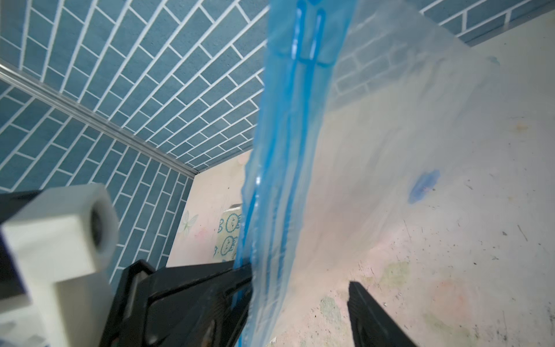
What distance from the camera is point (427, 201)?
31.0cm

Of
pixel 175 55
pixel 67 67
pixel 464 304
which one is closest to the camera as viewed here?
pixel 464 304

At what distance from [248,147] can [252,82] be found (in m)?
0.256

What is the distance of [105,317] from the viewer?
113 mm

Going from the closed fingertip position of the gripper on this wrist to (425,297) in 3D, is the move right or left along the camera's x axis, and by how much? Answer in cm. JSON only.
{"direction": "right", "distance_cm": 19.5}

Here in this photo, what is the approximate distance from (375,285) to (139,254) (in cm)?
75.1

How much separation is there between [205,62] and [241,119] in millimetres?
180

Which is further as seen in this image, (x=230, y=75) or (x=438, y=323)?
(x=230, y=75)

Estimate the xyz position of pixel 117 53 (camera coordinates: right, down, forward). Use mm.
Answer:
(-396, -286, 474)

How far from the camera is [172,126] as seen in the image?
0.674 metres

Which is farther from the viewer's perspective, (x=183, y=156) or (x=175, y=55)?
(x=183, y=156)

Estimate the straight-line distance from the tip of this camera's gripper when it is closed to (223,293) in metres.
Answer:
0.031

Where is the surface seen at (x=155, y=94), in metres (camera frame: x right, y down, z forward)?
(-0.362, -0.232, 0.564)

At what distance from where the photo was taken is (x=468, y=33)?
1.198 feet

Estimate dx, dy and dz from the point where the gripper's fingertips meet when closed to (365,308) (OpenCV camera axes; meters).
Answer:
(0.032, -0.005, -0.021)

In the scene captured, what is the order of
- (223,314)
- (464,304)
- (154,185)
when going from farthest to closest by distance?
(154,185) > (464,304) > (223,314)

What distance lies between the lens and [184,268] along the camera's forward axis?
0.399ft

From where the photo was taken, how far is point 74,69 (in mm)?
519

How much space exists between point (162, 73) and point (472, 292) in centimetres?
72.1

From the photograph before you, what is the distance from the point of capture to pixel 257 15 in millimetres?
382

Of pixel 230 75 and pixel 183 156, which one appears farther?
pixel 183 156

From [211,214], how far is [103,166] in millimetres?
394

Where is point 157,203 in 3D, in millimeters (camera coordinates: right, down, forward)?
(-484, 87, 767)

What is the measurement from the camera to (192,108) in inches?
23.51

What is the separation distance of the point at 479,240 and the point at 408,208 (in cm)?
8.9

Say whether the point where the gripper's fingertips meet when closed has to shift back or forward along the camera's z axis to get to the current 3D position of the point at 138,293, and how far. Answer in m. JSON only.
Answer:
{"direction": "forward", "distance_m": 0.025}

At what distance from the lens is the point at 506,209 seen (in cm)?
25.4
